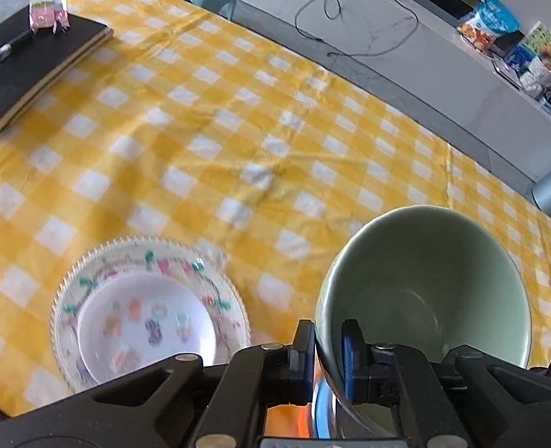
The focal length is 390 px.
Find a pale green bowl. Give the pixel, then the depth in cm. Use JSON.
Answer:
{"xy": [431, 285], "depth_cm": 17.0}

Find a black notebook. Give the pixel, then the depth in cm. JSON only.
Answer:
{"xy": [20, 68], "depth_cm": 33.0}

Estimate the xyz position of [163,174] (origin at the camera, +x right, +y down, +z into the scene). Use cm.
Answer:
(-10.5, -4.6, 35.5)

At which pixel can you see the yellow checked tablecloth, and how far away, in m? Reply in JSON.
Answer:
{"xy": [226, 148], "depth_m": 0.402}

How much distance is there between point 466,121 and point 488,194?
3.714 ft

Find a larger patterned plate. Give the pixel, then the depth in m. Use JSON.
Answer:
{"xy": [220, 290], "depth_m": 0.297}

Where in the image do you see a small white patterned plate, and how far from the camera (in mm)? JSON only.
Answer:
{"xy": [146, 333], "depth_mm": 256}

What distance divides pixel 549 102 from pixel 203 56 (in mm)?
1610

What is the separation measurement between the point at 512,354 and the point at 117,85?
43.3cm

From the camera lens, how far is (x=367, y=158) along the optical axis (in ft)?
1.573

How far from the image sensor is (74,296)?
0.251 m

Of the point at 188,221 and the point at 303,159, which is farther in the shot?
the point at 303,159

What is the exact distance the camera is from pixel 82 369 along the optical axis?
0.224 metres

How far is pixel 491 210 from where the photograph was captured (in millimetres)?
530

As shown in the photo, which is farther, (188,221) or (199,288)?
(188,221)

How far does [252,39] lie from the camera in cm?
54.7

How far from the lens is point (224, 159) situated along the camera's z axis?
0.393 meters

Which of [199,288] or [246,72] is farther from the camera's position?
[246,72]

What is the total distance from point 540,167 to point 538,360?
148.9 cm

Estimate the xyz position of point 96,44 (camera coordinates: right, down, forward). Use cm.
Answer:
(-22.6, -21.8, 41.3)

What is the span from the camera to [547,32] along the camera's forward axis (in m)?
1.261

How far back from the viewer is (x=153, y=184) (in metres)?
0.344
